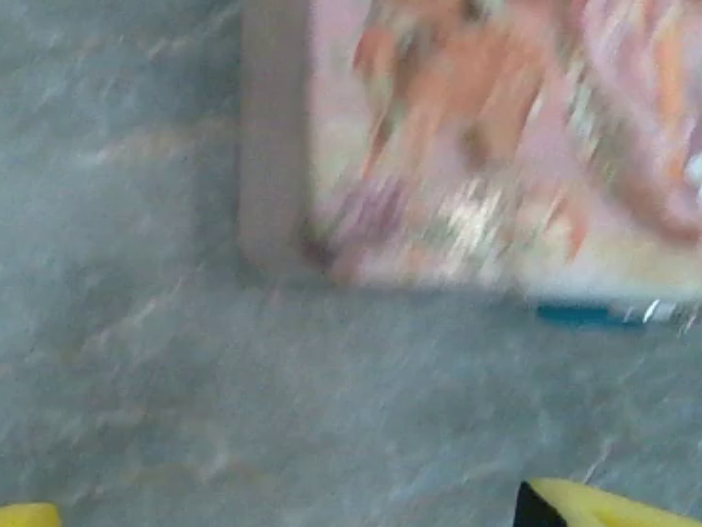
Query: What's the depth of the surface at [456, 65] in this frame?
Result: 17.0 centimeters
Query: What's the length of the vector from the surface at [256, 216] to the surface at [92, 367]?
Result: 6.8 centimeters
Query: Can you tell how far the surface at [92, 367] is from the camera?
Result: 22.1 centimeters
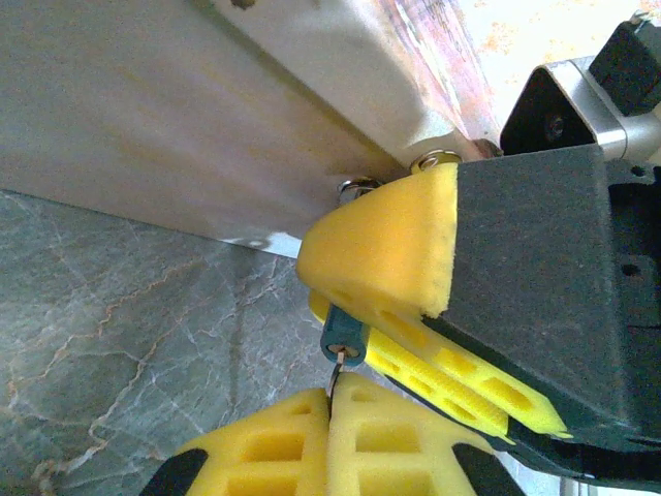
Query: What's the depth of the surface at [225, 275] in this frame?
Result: 13.8 centimeters
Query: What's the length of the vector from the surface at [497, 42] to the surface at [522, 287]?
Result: 72.7 centimeters
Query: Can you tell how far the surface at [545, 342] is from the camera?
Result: 7.2 centimeters
